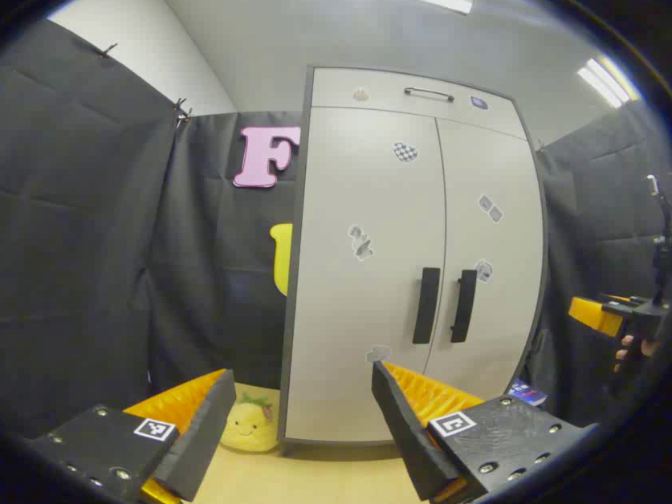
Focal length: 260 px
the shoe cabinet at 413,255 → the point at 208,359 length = 96 centimeters
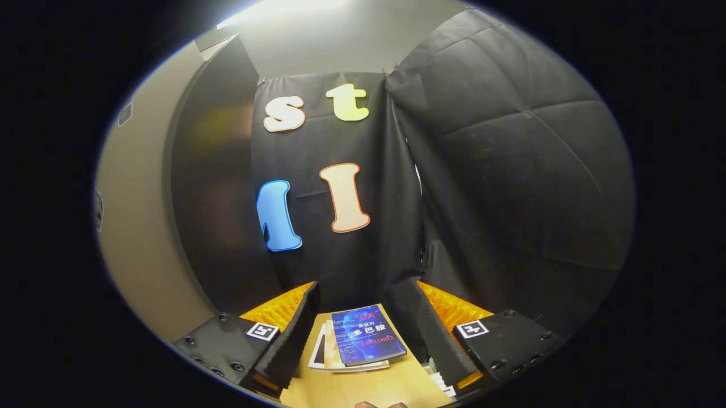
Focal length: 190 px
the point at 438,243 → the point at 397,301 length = 41 centimeters
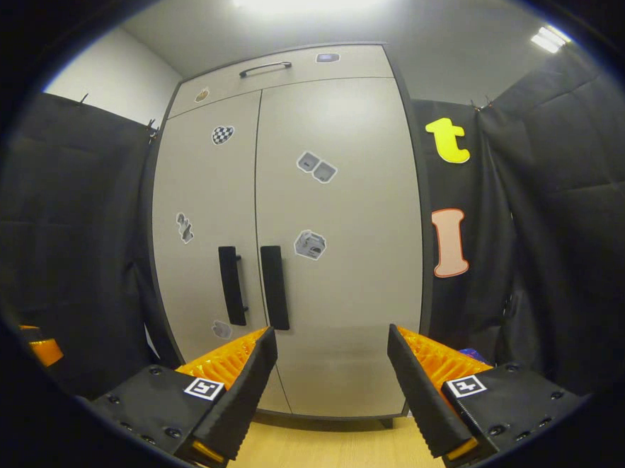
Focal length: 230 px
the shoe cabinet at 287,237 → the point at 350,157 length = 17 centimeters
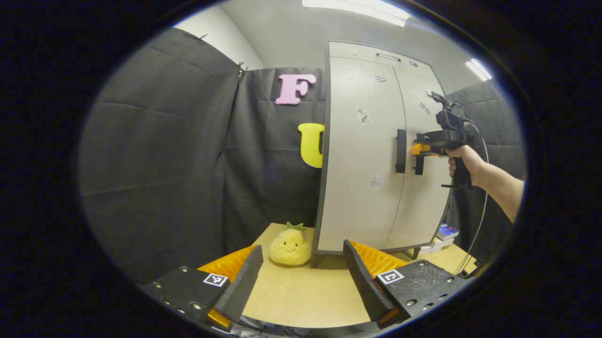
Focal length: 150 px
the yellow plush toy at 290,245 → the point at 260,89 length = 117 centimeters
